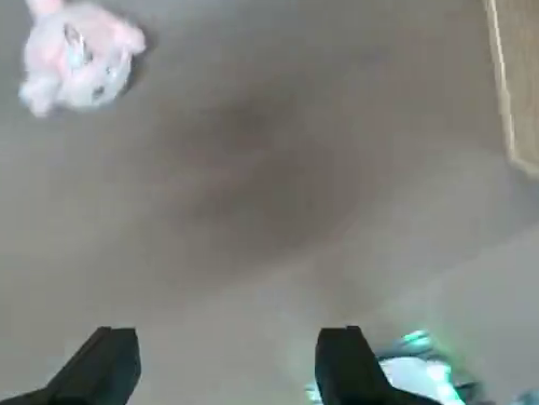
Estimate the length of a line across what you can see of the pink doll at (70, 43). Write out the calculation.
Real span ≈ 9.6 cm
Endpoints: (33, 113), (92, 4)
Span in pixels = sqrt((92 - 33)^2 + (113 - 4)^2) = 124 px
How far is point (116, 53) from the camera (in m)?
0.317
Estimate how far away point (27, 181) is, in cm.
40.6
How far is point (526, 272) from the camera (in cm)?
60.2
